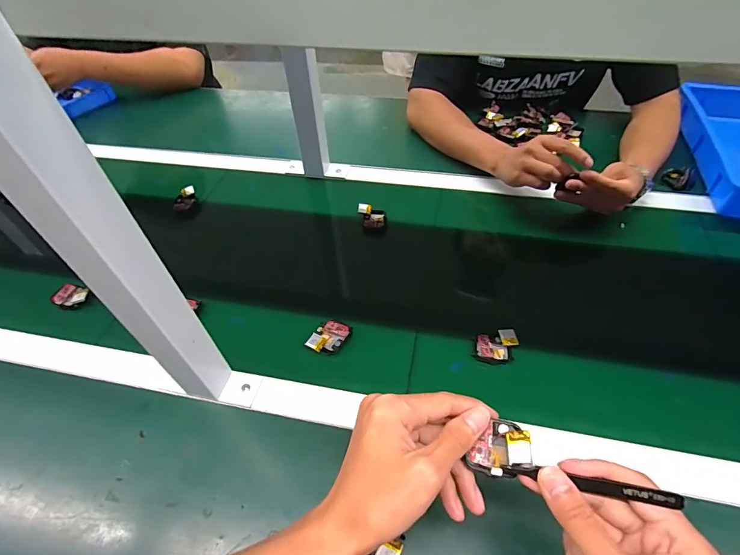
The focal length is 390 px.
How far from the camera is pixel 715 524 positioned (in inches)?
14.01

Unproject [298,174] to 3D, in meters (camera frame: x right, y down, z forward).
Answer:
(-0.134, -0.195, 0.735)

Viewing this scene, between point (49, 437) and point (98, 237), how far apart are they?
29.1 centimetres

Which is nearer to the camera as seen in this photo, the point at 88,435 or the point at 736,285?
the point at 88,435

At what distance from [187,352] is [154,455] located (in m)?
0.127

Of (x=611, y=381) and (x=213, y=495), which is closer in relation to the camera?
(x=213, y=495)

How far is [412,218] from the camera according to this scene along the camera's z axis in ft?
2.521

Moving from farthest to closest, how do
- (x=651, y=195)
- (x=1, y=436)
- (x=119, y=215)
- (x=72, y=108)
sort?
1. (x=72, y=108)
2. (x=651, y=195)
3. (x=1, y=436)
4. (x=119, y=215)

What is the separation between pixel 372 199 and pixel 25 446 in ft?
2.002

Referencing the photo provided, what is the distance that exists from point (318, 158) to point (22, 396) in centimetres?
52.8

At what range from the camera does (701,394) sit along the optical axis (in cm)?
45.6

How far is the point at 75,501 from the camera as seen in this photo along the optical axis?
0.385 m

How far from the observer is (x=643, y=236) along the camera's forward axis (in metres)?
0.679

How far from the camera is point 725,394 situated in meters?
0.445

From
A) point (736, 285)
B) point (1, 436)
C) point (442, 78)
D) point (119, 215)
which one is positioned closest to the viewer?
point (119, 215)

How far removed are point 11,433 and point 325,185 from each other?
559 mm

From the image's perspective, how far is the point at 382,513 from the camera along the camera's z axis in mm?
239

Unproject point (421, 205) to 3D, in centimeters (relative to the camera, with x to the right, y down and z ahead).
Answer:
(9.9, -13.9, 75.4)

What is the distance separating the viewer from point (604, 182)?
0.545m

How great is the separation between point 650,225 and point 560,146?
0.259 meters

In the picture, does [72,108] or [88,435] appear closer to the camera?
[88,435]

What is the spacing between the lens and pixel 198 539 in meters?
0.361

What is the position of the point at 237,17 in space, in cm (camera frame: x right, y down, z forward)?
(-6.3, -12.4, 18.6)
